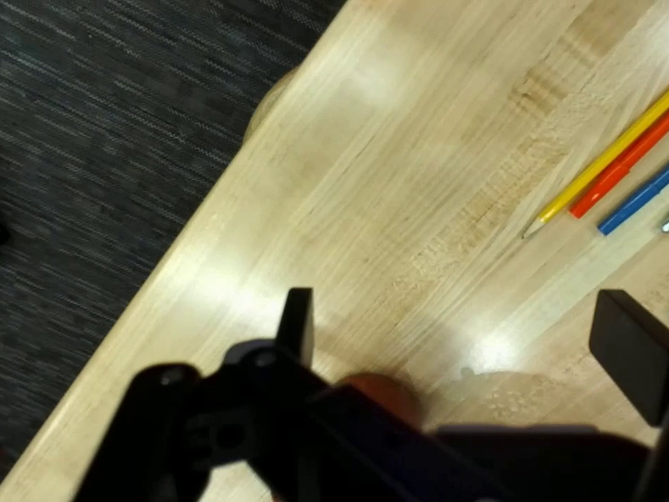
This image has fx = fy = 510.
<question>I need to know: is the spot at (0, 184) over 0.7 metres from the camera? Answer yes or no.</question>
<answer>yes</answer>
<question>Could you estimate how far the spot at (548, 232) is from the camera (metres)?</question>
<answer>around 0.322 metres</answer>
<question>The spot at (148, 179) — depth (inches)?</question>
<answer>around 56.7 inches</answer>
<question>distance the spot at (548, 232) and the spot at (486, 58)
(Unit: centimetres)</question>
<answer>around 11.6 centimetres</answer>
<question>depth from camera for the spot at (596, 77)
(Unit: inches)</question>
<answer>around 11.2 inches</answer>
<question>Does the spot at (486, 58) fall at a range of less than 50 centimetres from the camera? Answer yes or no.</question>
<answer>yes</answer>
